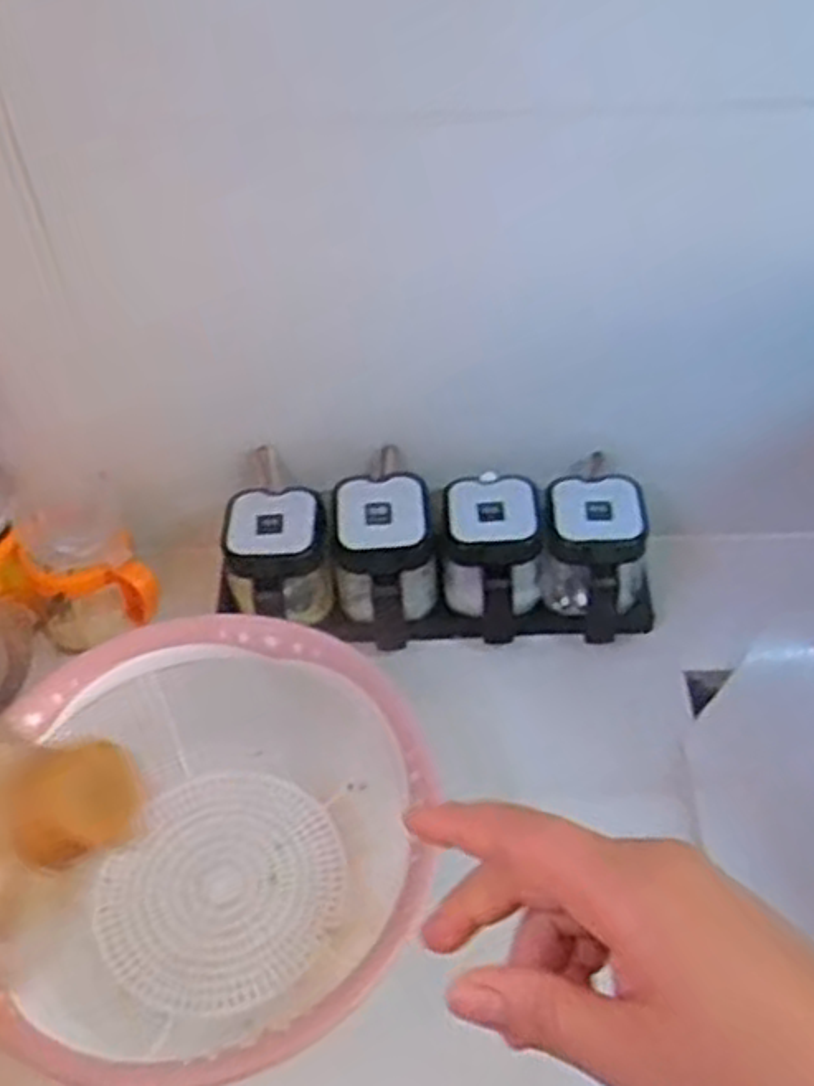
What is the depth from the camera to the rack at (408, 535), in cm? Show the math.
Edge pixels: (219, 552), (649, 541)
True size across the view: about 32.5 cm
Size in pixels = sqrt((649 - 219)^2 + (552 - 541)^2) = 430 px
Focal length: about 1070 px
Depth = focal length * true size / size in pixels = 1070 * 32.5 / 430 = 80.9 cm
